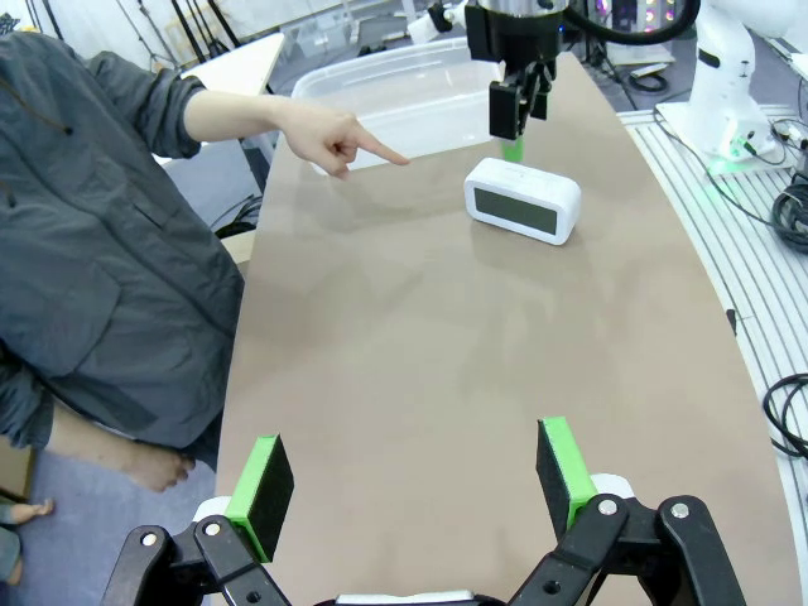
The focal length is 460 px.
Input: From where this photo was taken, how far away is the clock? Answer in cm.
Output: 50.1
